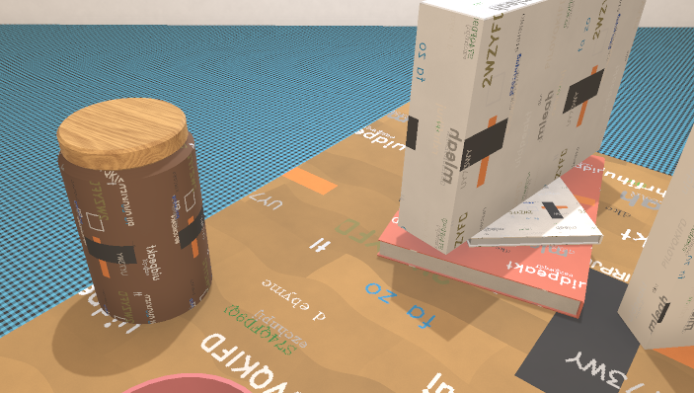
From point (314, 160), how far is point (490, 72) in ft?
0.95

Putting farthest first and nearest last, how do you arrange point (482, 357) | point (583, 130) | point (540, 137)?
point (583, 130) > point (540, 137) > point (482, 357)

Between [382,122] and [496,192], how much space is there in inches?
10.80

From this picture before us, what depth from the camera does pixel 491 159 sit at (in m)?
0.44

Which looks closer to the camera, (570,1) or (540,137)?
(570,1)

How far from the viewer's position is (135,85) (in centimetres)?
268.8

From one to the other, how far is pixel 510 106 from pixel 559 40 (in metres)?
0.07

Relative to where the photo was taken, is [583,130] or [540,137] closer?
[540,137]

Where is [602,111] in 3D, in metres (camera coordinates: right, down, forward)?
(0.259, -0.087, 0.572)

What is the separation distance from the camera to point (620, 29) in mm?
514

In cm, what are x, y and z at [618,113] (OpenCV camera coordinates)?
(123.6, -38.0, 257.6)

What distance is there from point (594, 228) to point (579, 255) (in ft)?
0.11

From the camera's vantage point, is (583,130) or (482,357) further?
(583,130)

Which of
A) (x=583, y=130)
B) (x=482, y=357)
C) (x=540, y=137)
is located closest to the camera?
(x=482, y=357)

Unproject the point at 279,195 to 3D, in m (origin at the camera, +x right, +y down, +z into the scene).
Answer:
(-0.069, -0.002, 0.576)

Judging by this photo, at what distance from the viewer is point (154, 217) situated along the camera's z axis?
371mm

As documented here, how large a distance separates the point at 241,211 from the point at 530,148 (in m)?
0.28

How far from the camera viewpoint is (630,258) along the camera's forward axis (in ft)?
1.67

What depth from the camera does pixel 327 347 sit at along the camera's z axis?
41.3 centimetres

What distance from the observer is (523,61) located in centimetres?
41.2

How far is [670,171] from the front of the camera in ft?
7.06

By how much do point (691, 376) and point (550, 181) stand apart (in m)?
0.21

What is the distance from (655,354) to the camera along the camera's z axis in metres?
0.42
